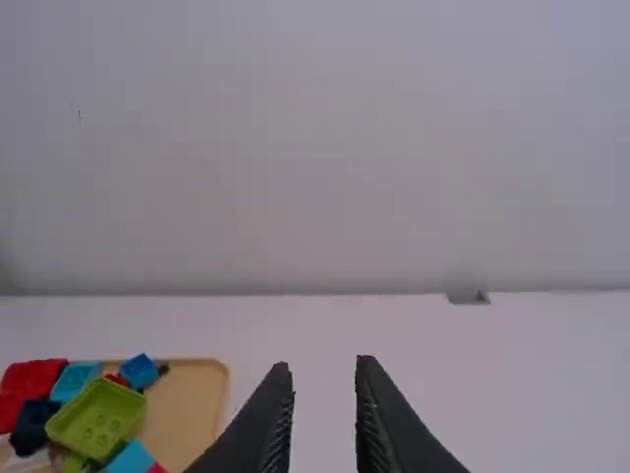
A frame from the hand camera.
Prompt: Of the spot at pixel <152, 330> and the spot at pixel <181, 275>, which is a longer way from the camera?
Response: the spot at pixel <181, 275>

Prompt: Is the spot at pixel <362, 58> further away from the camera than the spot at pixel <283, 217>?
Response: no

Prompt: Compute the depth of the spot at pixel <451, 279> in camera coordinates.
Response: 652 millimeters

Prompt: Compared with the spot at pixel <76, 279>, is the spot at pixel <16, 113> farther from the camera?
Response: no

